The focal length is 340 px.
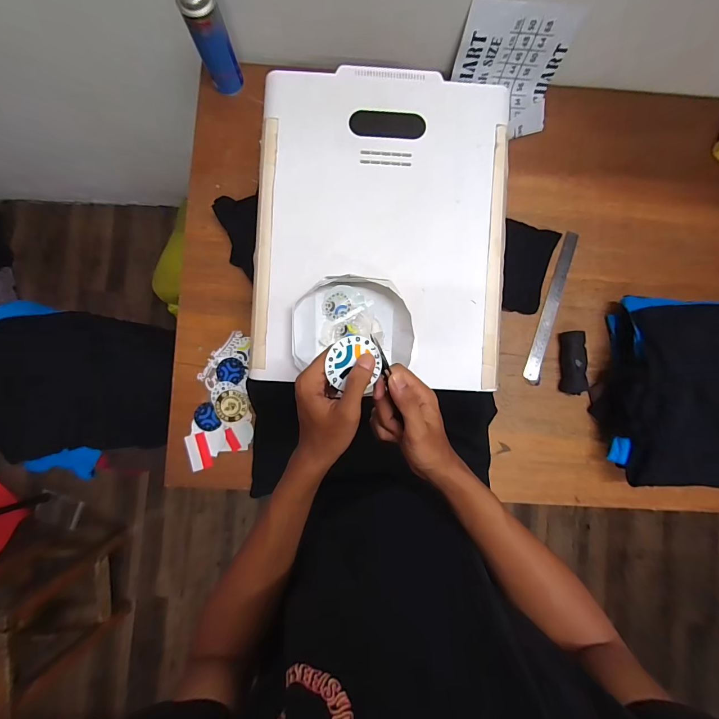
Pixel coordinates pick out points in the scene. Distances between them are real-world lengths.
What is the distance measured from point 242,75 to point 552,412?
97.5 centimetres

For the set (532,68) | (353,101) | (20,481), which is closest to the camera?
(353,101)

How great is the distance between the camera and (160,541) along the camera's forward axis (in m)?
1.47

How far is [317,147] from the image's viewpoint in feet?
1.83

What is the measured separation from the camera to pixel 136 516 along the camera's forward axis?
145.4 cm

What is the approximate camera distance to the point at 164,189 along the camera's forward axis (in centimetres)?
161.0

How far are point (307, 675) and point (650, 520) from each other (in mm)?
1861

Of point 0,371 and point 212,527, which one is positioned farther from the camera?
point 212,527

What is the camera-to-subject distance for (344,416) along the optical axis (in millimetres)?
339

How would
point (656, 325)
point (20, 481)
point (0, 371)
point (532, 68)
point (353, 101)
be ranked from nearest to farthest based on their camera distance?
point (353, 101)
point (656, 325)
point (532, 68)
point (0, 371)
point (20, 481)

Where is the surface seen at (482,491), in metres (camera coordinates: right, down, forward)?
(0.133, 0.143, 0.373)

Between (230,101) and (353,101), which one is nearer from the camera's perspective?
(353,101)

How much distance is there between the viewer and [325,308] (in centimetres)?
54.1

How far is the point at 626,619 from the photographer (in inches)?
57.61

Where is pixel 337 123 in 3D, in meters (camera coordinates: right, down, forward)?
(-0.035, -0.379, 0.557)

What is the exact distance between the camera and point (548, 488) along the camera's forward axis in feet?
2.33

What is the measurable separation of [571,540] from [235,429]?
1.53m

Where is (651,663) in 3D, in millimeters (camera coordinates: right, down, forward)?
(1217, 1264, 1424)

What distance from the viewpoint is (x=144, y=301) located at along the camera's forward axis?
1.49 meters

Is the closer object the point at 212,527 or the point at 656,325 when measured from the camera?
the point at 656,325

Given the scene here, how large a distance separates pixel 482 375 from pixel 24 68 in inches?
77.26

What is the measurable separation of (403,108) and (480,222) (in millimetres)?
222

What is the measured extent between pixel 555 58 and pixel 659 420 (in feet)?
2.38
